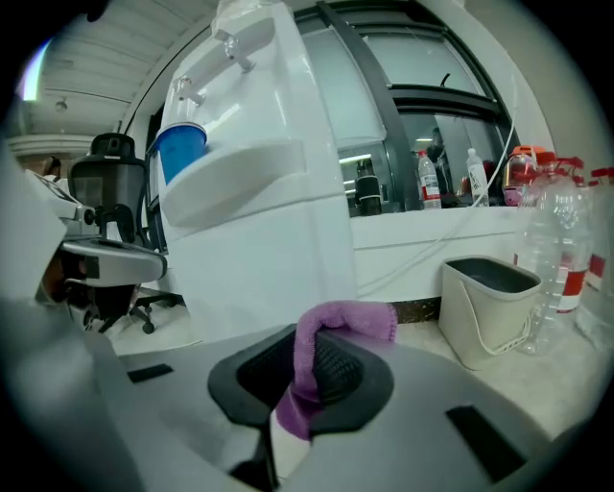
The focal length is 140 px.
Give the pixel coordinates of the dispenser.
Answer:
(259, 221)

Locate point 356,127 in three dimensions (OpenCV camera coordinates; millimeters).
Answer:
(264, -670, 621)

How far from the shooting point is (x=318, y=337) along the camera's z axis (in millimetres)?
88

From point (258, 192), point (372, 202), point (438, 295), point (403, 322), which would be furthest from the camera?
point (372, 202)

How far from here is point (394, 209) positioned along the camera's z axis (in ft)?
2.004

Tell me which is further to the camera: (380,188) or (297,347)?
(380,188)

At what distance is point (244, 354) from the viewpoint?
0.060m

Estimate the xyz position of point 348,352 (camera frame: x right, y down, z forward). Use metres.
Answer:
(0.021, 0.050, 0.063)

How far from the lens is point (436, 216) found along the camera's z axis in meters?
0.338

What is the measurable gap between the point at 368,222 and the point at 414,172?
41.2cm

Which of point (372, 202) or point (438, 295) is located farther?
point (372, 202)

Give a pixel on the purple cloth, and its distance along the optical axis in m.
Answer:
[305, 357], 0.088 m

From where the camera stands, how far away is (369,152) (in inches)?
26.03

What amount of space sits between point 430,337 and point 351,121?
101.7 centimetres

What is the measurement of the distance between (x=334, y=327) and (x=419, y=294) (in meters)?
0.453

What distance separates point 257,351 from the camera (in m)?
0.065

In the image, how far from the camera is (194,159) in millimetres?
135

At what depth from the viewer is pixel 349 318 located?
0.091m

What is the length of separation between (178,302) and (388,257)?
1321 mm
